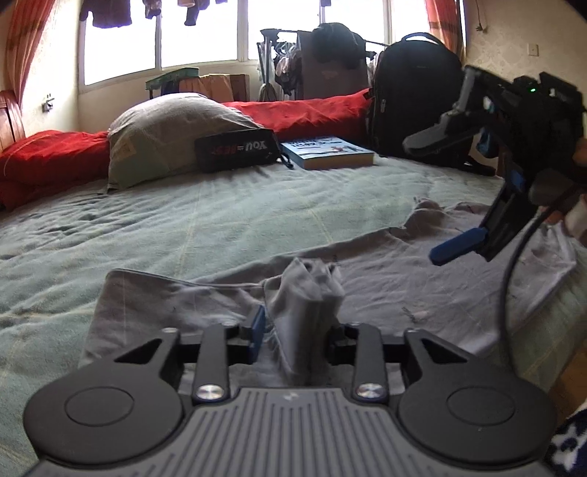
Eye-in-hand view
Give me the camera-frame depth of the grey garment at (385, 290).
Roughly 8.3 in.

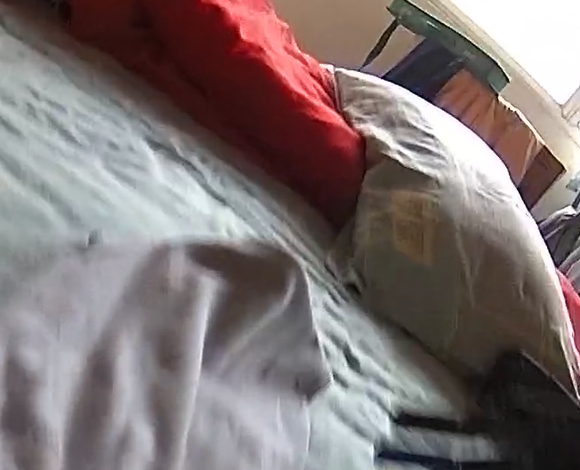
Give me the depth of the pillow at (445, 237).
Roughly 32.4 in.

